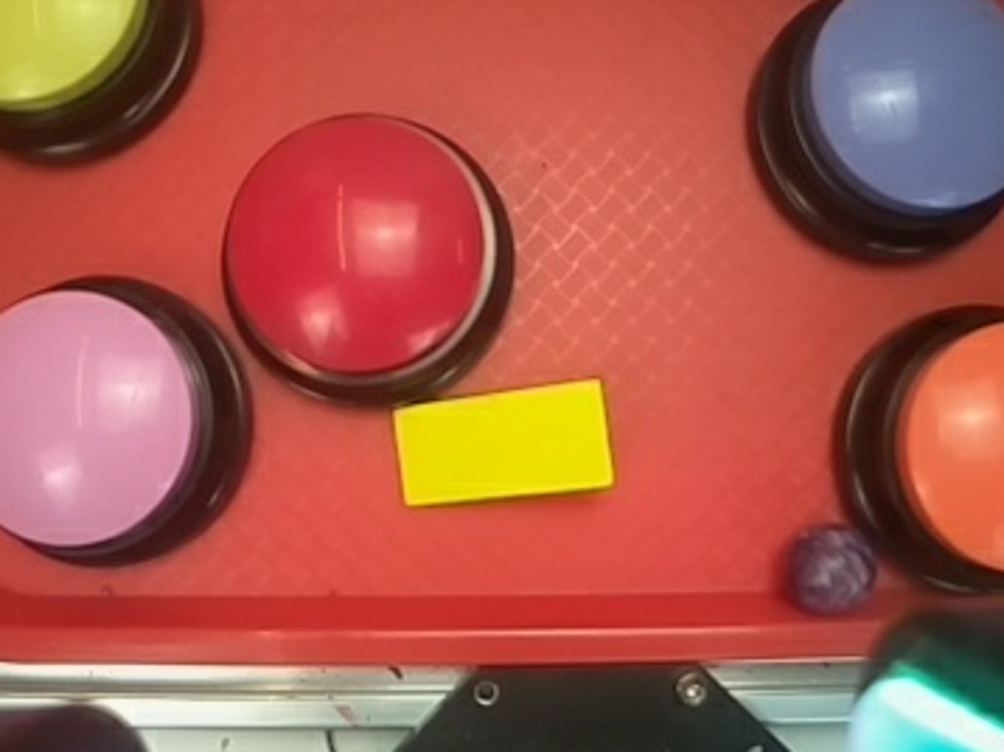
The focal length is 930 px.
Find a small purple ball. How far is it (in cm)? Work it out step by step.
Location: (831, 556)
Edge pixels: (789, 569), (876, 569)
Span in the image = 876 − 789 = 87 px
Physical span ≈ 2.5 cm
Distance = focal length × physical span / span in the image = 930 × 2.5 / 87 = 26.7 cm
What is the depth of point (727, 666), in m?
0.278
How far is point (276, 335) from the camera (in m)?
0.266
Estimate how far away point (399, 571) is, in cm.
28.6
